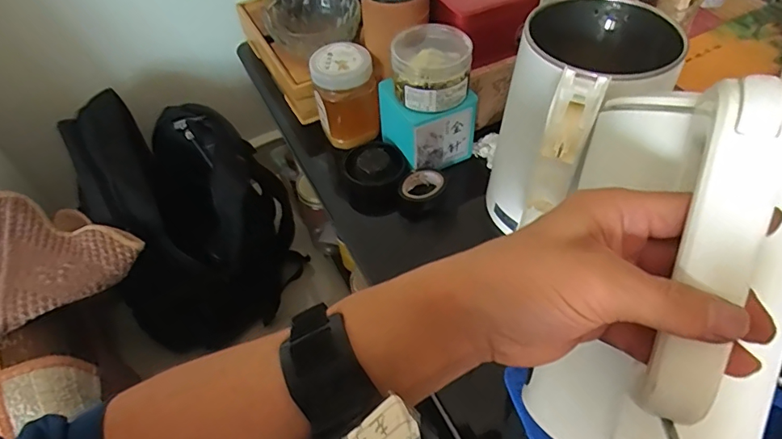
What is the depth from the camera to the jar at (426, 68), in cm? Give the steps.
Edge pixels: (431, 23), (431, 112)
Actual size across the line of sight ≈ 9.5 cm
Apparent size = 112 - 23 = 89 px
Focal length ≈ 490 px
Depth = focal length * actual size / apparent size = 490 * 9.5 / 89 = 52.3 cm
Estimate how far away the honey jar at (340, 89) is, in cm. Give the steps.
Edge pixels: (336, 42), (356, 147)
Actual size across the line of sight ≈ 13.1 cm
Apparent size = sqrt((356 - 336)^2 + (147 - 42)^2) = 107 px
Depth = focal length * actual size / apparent size = 490 * 13.1 / 107 = 60.0 cm
